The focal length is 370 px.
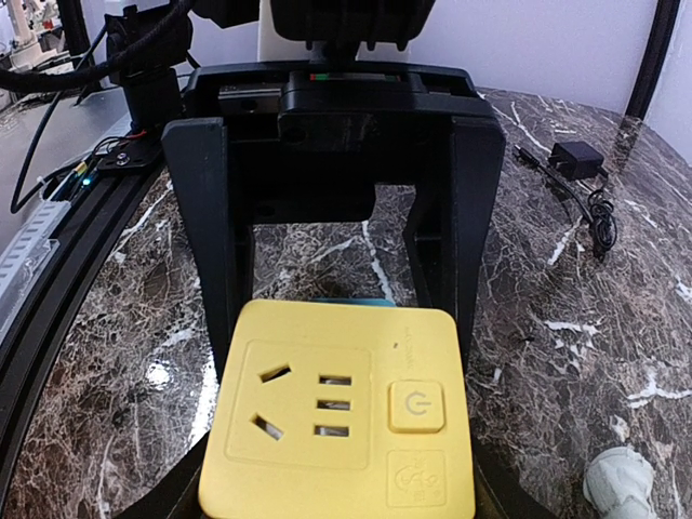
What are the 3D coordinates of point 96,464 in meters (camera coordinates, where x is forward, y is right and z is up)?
(0.139, -0.119, -0.101)

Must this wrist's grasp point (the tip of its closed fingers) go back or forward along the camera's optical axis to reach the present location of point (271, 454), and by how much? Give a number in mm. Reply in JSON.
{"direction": "back", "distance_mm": 25}

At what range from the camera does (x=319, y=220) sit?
15.4 centimetres

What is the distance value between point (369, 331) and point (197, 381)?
125 mm

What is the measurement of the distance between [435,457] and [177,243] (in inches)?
9.05

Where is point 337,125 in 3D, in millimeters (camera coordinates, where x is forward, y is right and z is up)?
(109, 1, 41)

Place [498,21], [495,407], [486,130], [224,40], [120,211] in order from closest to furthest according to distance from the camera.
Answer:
[486,130]
[495,407]
[120,211]
[498,21]
[224,40]

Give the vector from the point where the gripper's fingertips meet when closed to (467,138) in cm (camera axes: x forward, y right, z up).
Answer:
(1.2, 4.0, 9.0)

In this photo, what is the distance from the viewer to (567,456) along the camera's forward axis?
14.1 centimetres

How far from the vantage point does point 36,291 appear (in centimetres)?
21.3

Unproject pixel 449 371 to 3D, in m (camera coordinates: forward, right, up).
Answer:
(0.084, 0.027, -0.027)

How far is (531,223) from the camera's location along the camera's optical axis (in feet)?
0.863

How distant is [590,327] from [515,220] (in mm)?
105

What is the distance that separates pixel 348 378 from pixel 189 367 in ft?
0.427

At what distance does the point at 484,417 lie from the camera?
161mm

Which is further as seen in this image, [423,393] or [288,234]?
[288,234]

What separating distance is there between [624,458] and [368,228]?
21.0 centimetres

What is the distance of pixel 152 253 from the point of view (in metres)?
0.241

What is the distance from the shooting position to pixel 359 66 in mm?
115

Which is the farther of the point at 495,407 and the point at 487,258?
the point at 487,258

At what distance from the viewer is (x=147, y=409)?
0.163 m

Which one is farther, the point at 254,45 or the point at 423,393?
the point at 254,45

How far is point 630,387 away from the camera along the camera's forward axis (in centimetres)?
16.2

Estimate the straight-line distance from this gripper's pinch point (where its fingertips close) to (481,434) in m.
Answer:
0.098

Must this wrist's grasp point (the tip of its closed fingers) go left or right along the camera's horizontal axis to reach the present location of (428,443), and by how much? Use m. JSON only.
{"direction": "right", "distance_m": 0.019}

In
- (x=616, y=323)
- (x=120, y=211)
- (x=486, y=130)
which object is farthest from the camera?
(x=120, y=211)

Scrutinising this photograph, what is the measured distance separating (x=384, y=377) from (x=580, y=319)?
7.27 inches
